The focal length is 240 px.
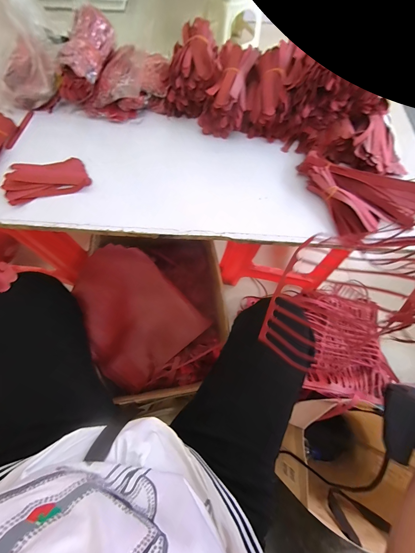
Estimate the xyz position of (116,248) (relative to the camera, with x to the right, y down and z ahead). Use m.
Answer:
(-0.280, -0.087, 0.720)

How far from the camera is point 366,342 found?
75.2 cm

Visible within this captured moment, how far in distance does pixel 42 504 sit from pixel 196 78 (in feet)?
2.22

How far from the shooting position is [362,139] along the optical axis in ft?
1.52

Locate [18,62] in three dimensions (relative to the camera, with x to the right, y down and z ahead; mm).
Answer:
(-398, -451, 496)

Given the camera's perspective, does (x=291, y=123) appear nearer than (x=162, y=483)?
No

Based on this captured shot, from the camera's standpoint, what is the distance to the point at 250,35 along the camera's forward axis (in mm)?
1383

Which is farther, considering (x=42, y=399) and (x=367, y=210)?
(x=42, y=399)

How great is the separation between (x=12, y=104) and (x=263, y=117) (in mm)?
557

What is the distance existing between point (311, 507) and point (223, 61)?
0.93 meters

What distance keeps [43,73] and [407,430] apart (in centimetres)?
84.8

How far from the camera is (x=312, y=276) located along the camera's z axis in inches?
29.49

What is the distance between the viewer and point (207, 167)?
1.948 feet

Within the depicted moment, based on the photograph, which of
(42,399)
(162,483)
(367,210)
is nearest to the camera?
(162,483)

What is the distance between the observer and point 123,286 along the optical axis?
69.0 centimetres

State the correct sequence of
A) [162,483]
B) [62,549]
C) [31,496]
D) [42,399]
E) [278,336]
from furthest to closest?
[42,399], [278,336], [162,483], [31,496], [62,549]

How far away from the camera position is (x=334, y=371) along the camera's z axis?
696mm

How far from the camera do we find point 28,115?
533 mm

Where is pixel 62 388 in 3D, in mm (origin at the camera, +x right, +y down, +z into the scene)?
(-315, 243, 511)

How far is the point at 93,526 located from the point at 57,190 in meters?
0.52

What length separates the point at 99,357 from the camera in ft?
2.03

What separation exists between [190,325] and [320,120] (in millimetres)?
639
